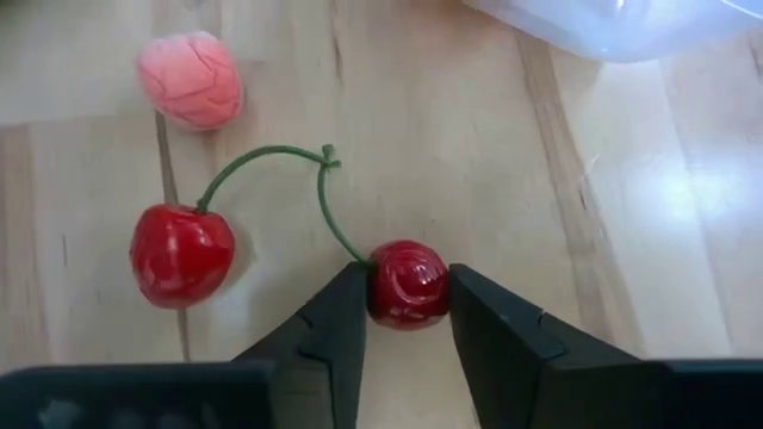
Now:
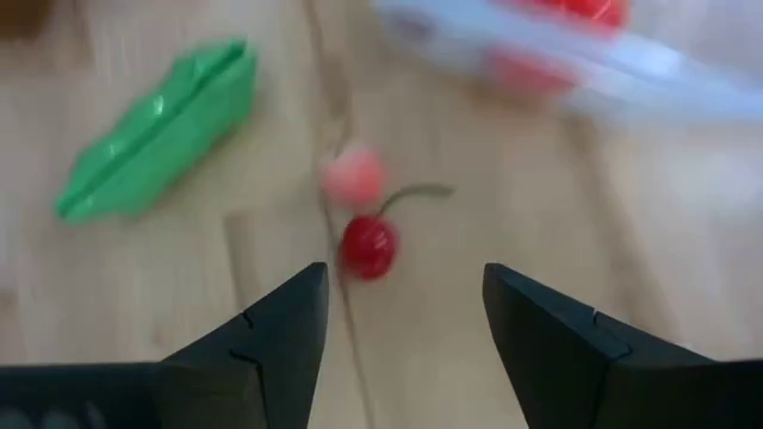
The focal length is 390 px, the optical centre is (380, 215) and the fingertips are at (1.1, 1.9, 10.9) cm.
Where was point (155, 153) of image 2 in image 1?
out of view
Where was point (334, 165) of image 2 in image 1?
[150, 52]
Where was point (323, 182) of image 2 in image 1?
[144, 84]
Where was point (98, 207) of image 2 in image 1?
out of view
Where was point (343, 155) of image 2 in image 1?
[166, 40]
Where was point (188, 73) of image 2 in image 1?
out of view
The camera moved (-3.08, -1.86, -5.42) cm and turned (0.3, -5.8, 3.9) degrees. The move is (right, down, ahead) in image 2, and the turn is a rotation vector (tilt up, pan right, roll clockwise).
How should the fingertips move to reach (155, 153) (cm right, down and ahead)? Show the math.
Same point in image 1: out of view, so can't triangulate
Depth ≈ 14.7 cm
Right of the camera = (x − centre x) × depth ÷ focal length = (155 − 380) × 14.7 ÷ 390 = -8.5 cm
Down from the camera = (y − centre y) × depth ÷ focal length = (153 − 215) × 14.7 ÷ 390 = -2.3 cm
Offset = (right, down, depth) − fingertips = (-8.5, -2.3, 14.7) − (1.1, 1.9, 10.9) = (-9.6, -4.2, 3.8) cm
If I closed now, would that point be between the fingertips? no
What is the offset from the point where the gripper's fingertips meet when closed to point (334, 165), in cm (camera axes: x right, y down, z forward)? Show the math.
Same point in image 1: (150, 52)
Lens distortion: small
Without the rotation = (150, 52) rotated by (-0.3, 5.8, -3.9) degrees = (191, 77)
Disparity in x = 191 − 334 = -143 px
Pixels from centre = 191 − 380 = -189 px
Depth = (focal length × move right − pixels from centre × move ahead) ÷ disparity = (390 × (-3.08) − (-189) × (-5.42)) ÷ (-143) = (-1201.2 − 1024.38) ÷ (-143) = -2225.58 ÷ (-143) = 15.6 cm
Right of the camera = (x − centre x) × depth ÷ focal length = (334 − 380) × 15.6 ÷ 390 = -1.8 cm
Down from the camera = (y − centre y) × depth ÷ focal length = (165 − 215) × 15.6 ÷ 390 = -2.0 cm
Offset = (right, down, depth) − fingertips = (-1.8, -2.0, 15.6) − (1.1, 1.9, 10.9) = (-2.9, -3.9, 4.7) cm
If I closed now, would that point be between the fingertips? no
